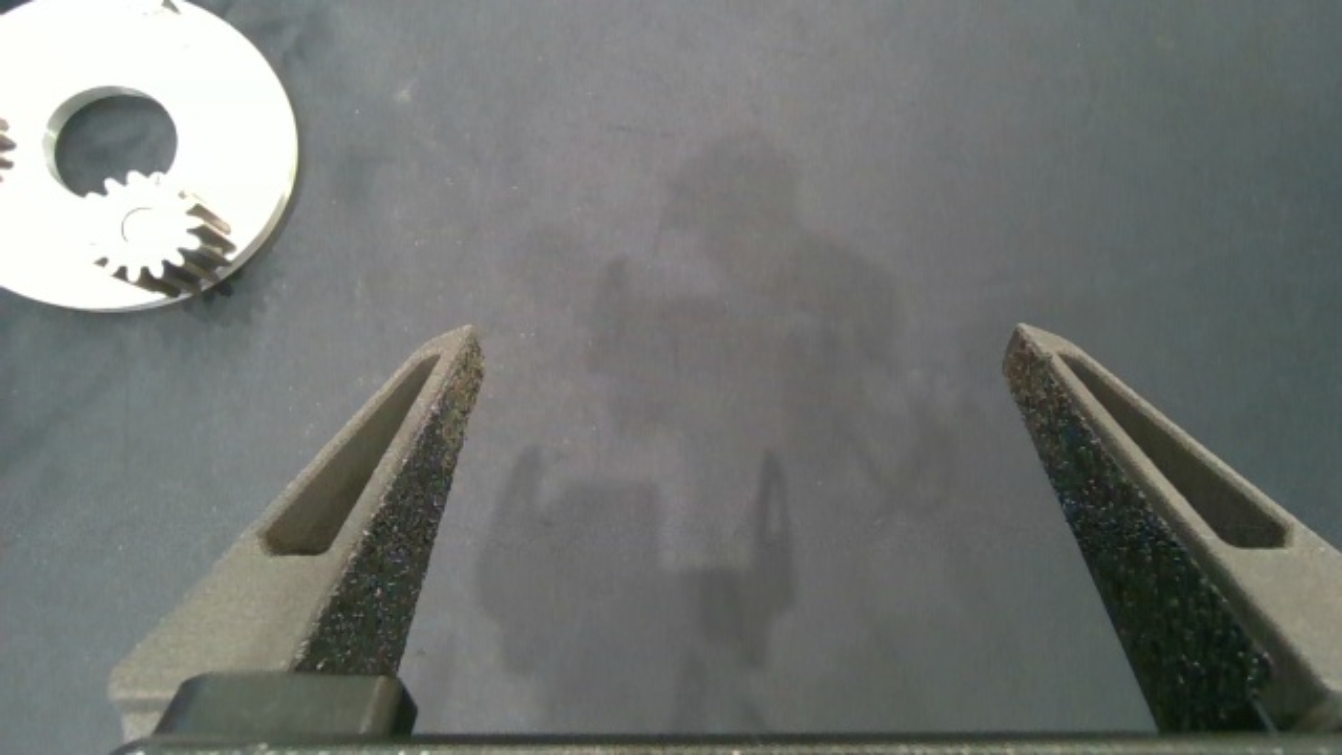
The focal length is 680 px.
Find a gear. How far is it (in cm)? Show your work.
Location: (164, 248)
Endpoints: (125, 281), (183, 191)
Apparent span = sqrt((183 - 125)**2 + (281 - 191)**2) = 107 px
True span ~ 3.7 cm
Distance = focal length * true span / apparent span = 680 * 3.7 / 107 = 23.5 cm
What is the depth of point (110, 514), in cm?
26.0
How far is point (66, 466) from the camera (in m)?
0.26
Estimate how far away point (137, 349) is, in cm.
26.9
